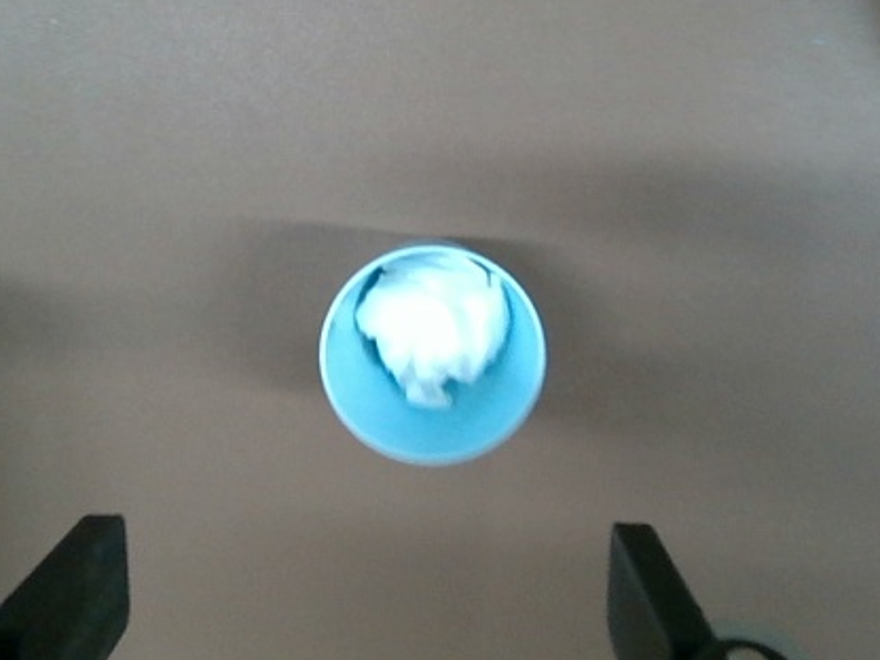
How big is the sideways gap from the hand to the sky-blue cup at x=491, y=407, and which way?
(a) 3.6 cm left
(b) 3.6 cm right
(b) 3.6 cm right

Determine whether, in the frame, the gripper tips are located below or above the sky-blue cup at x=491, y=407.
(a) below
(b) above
(a) below

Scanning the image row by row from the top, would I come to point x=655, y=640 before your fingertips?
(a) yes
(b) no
(b) no

